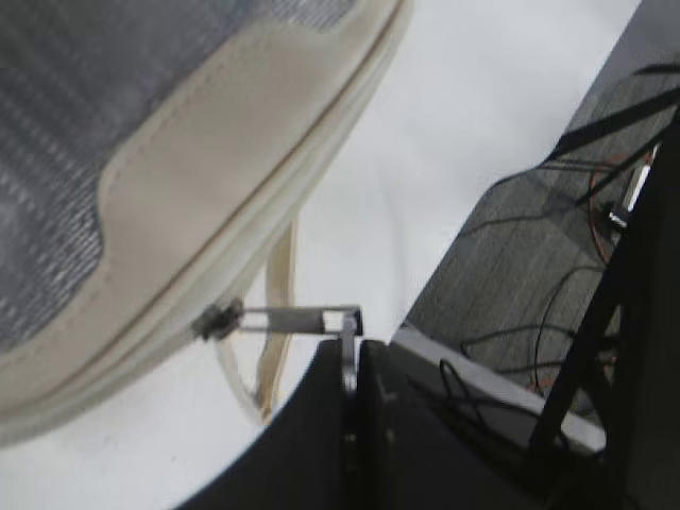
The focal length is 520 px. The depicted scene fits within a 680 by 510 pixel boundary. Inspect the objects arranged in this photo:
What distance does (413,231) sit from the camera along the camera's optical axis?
300 millimetres

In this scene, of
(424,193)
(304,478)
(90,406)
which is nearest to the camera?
(304,478)

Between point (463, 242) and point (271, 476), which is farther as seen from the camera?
point (463, 242)

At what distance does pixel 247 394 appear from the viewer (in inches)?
9.88

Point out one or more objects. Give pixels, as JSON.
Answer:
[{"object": "zipper slider", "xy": [218, 320]}]

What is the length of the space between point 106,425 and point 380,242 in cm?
15.9

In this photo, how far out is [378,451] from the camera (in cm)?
7.6

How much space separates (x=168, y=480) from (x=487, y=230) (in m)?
0.931

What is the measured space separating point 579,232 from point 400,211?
98.6 cm

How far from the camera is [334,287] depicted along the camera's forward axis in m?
0.276

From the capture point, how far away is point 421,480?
0.222 feet

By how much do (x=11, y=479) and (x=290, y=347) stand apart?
4.97 inches

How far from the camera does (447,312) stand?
100.7 centimetres

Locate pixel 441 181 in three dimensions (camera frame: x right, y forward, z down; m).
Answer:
(0.061, 0.313, -0.034)

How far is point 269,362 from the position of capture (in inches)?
10.14

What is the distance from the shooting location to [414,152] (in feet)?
1.018

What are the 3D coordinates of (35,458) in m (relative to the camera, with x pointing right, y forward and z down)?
(-0.124, 0.215, 0.090)

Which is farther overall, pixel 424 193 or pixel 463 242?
pixel 463 242
